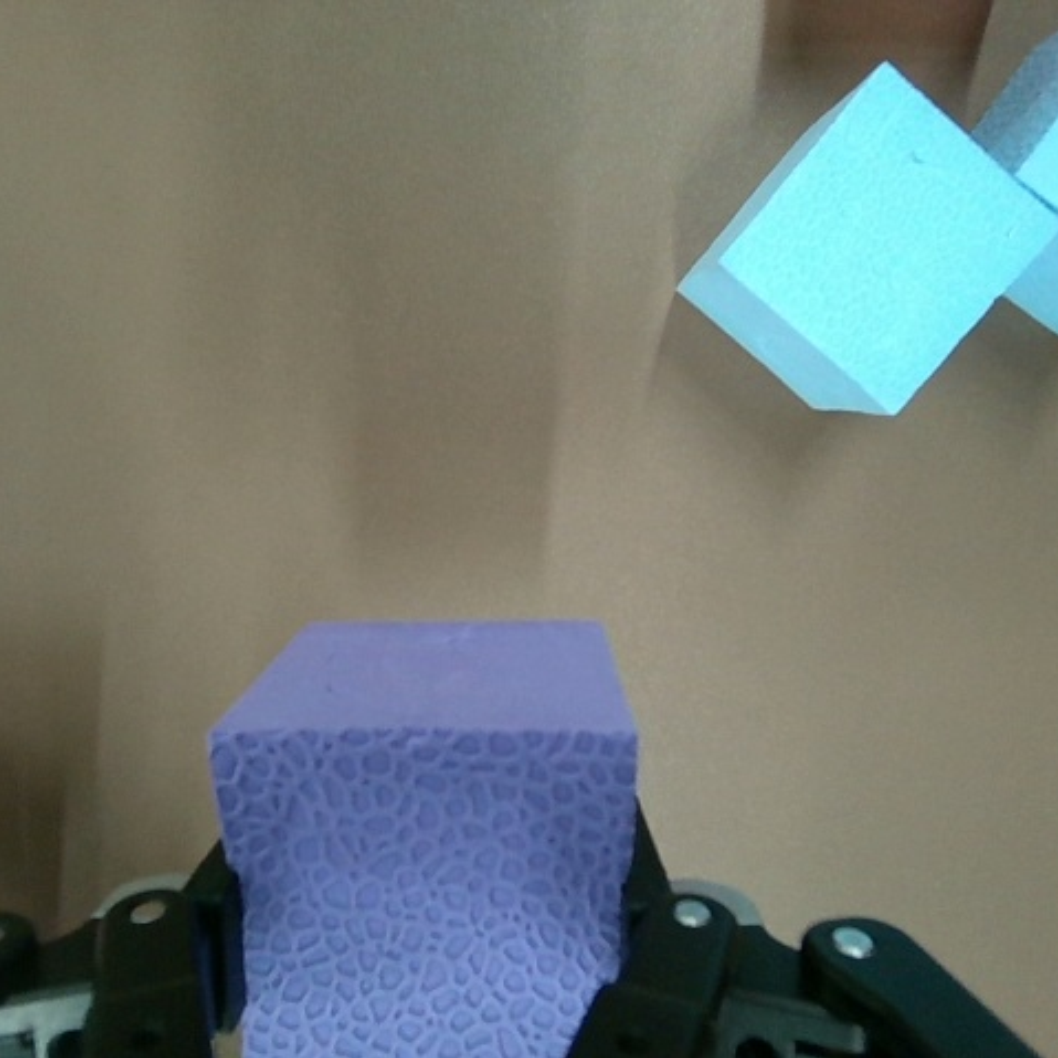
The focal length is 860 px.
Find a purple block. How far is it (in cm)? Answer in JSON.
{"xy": [425, 783], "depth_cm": 12.4}
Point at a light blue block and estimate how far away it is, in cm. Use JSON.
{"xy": [871, 252], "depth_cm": 20.8}
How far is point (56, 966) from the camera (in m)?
0.11
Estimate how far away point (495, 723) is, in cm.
12.4
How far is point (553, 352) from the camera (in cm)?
27.3
